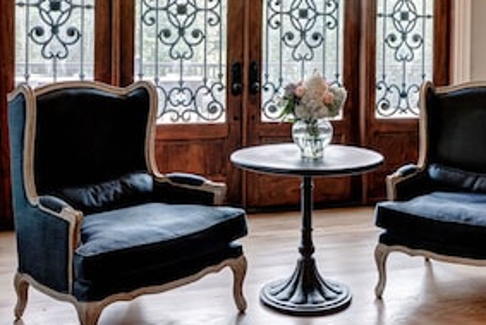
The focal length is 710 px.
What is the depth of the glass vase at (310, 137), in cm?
336.7
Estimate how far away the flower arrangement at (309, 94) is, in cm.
329.7
